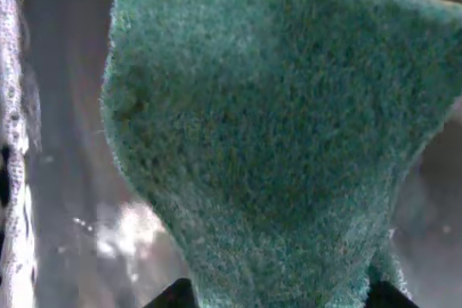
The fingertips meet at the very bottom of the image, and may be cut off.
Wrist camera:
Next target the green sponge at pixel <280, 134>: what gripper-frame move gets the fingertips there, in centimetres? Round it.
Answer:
Right 0 cm, then up 4 cm, then forward 1 cm.
